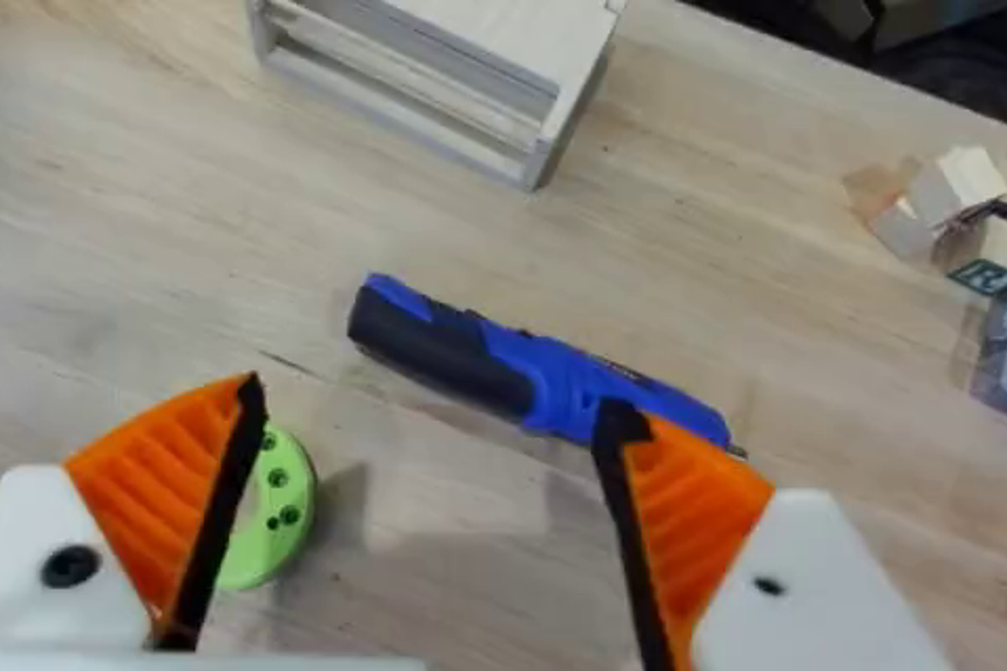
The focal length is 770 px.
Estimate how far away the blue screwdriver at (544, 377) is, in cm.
38.5
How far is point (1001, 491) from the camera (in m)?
0.420
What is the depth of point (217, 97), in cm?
45.0
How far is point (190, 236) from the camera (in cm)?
42.6
